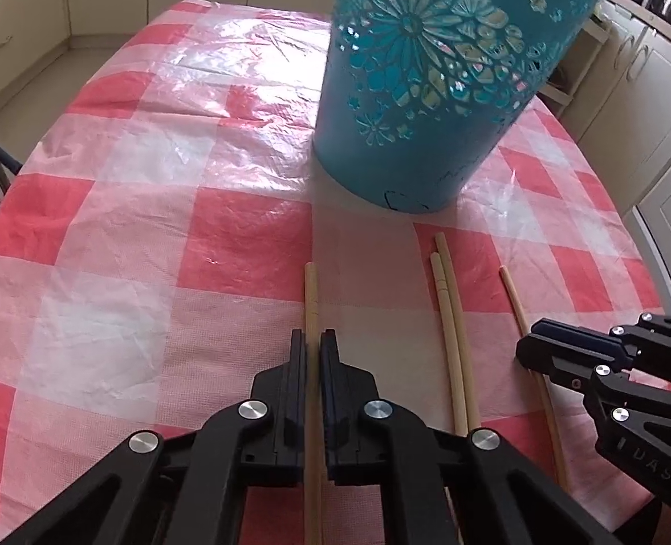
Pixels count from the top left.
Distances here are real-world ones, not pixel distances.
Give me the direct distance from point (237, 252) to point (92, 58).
139.2 centimeters
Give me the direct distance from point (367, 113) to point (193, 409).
14.4 centimeters
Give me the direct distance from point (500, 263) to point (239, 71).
23.0 centimeters
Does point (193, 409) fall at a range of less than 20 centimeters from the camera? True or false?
true
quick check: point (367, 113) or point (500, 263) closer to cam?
point (367, 113)
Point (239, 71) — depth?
23.1 centimeters
